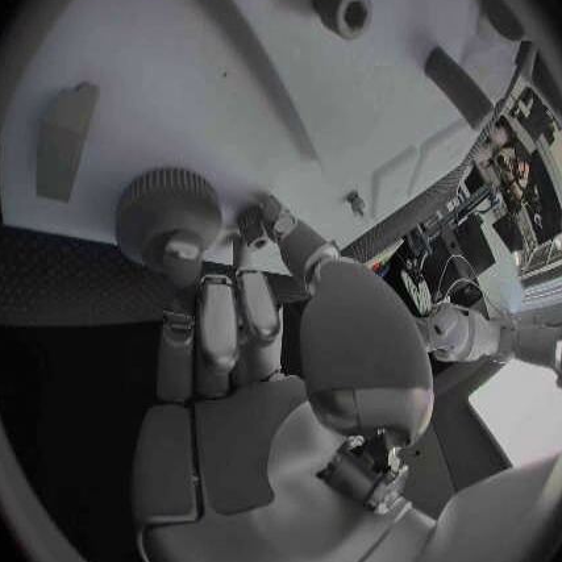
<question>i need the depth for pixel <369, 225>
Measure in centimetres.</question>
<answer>Close to 27 cm.</answer>
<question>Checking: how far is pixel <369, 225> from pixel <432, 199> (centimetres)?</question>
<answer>Just about 26 cm.</answer>
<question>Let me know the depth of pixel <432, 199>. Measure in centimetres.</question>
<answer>34 cm or so.</answer>
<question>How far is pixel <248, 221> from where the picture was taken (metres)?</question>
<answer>Maybe 0.12 m.</answer>
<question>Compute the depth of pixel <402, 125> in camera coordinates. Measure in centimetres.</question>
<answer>That's 9 cm.</answer>
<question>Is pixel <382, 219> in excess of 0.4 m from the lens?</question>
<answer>no</answer>
